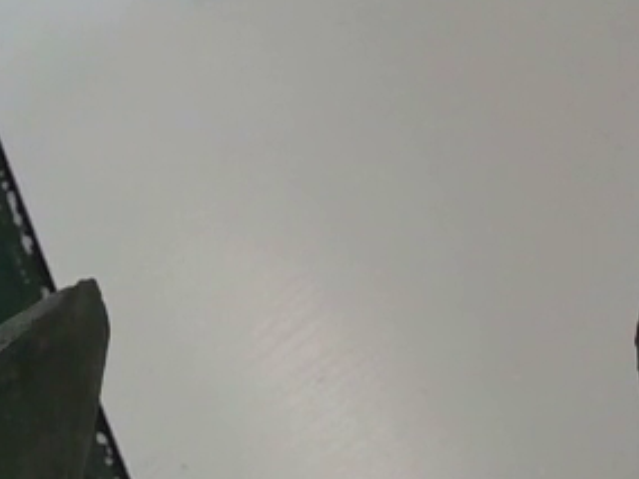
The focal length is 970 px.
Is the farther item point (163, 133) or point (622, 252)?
point (163, 133)

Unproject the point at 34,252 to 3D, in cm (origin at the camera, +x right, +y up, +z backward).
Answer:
(-13.9, -0.6, -48.7)

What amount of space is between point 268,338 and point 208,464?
58 mm

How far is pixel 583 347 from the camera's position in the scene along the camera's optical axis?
0.346 metres

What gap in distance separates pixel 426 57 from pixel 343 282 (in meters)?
0.101

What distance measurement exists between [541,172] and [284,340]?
0.126 m

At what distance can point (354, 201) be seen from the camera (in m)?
0.406

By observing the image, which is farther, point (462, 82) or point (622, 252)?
point (462, 82)

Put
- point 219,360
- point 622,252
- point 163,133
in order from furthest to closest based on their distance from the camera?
1. point 163,133
2. point 219,360
3. point 622,252

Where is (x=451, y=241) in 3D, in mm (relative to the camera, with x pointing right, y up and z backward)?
(52, -1, -381)

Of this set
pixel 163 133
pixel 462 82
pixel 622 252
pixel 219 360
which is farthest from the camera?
pixel 163 133

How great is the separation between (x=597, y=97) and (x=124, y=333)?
23.3cm

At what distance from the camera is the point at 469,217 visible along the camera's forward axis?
37.9 centimetres

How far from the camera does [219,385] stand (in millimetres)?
418

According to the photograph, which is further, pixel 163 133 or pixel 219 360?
pixel 163 133

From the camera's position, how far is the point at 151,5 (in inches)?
19.23

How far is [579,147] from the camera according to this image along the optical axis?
363 millimetres

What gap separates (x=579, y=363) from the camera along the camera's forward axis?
13.62 inches

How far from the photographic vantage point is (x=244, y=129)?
442 millimetres

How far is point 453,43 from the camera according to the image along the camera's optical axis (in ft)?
1.312

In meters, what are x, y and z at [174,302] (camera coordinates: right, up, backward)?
(-0.064, -0.028, -0.439)

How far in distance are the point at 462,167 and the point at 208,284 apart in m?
0.125

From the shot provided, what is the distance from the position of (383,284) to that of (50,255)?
0.181 m
